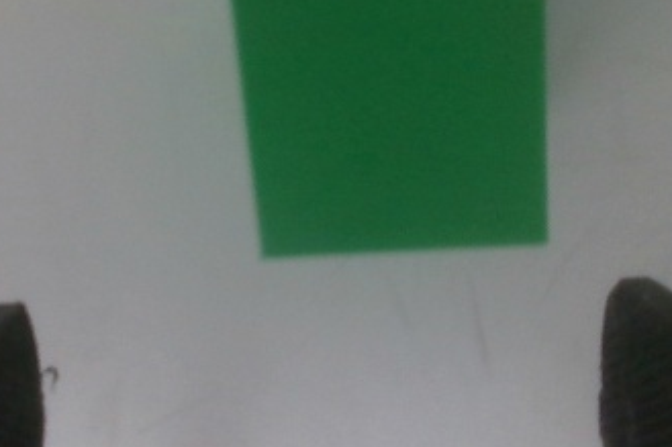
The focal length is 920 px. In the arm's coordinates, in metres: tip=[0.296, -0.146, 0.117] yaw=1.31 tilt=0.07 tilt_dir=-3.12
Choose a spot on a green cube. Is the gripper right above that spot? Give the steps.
Green cube: at (395, 84)
Going straight down, the gripper lands at: (326, 257)
Gap right in the picture: about 0.012 m
Gap up in the picture: about 0.029 m
Picture right, in the arm's axes = (cos(yaw), sin(yaw)) = (cos(1.31), sin(1.31)) = (0.258, 0.966)
Picture up, in the arm's axes = (-sin(yaw), cos(yaw)) = (-0.966, 0.258)
Move = gap right * picture right + gap up * picture up = 0.012 * (0.258, 0.966) + 0.029 * (-0.966, 0.258) = (-0.025, 0.019) m
New position = tip + move = (0.296, -0.146) + (-0.025, 0.019) = (0.271, -0.127) m
Distance to move = sqrt((-0.025)^2 + 0.019^2) = 0.031 m
Lined up (within 0.02 m)? 0.031 >= 0.02, so no
